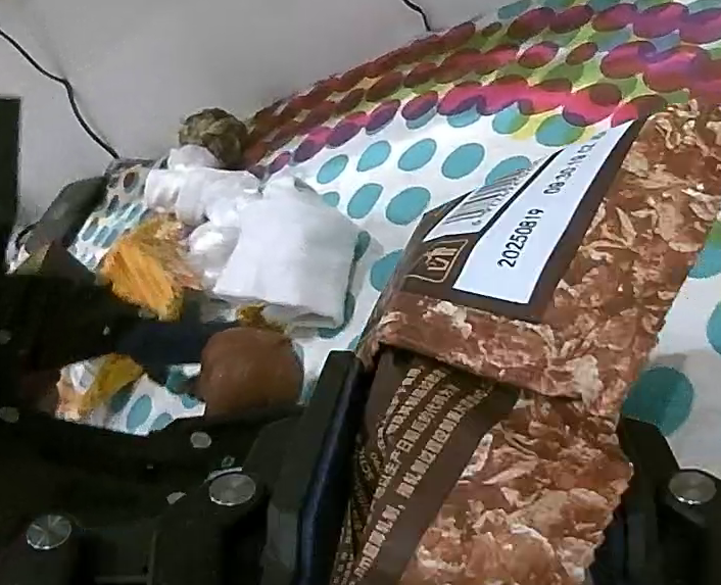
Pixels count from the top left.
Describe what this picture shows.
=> A black gripper holds a brown printed packet with a barcode label over a colourful dotted covering, with white and yellow crumpled items and a round brown object behind it.
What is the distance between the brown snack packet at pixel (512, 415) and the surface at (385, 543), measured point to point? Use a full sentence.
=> A straight line from the brown snack packet at pixel (512, 415) to the surface at (385, 543) would be 1.0 inches long.
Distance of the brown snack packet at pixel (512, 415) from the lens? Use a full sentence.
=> Looking through the camera, the brown snack packet at pixel (512, 415) is about 3.2 inches away.
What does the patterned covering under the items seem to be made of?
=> Fabric
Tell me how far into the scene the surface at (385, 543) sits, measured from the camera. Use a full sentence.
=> The estimated depth of the surface at (385, 543) from the camera is 3.2 inches.
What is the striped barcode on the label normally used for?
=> Scanning to identify a product
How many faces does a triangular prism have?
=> Five
